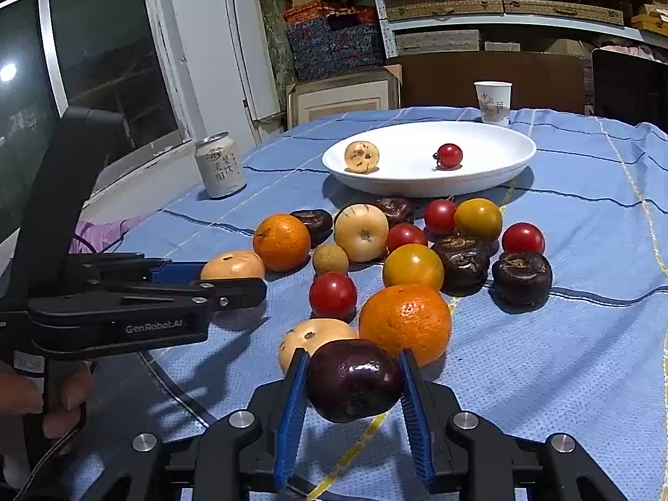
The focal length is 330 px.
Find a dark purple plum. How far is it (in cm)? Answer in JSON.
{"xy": [353, 380], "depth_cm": 10.3}
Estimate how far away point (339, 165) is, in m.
0.391
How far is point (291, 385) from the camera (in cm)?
9.7
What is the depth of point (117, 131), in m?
0.100
